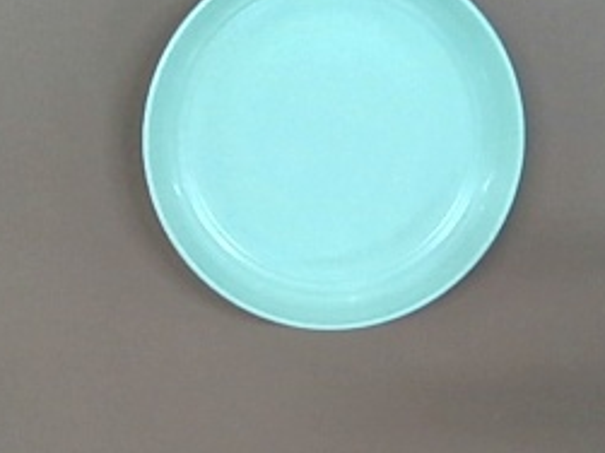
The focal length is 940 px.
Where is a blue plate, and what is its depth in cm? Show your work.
Location: (336, 128)
Edge pixels: (143, 138), (524, 138)
Span in the image = 524 − 143 = 381 px
True span ≈ 19.8 cm
Depth = focal length × true span ÷ span in the image = 940 × 19.8 ÷ 381 = 48.9 cm
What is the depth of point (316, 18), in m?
0.484
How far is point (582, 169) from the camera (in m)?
0.517
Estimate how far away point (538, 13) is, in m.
0.492
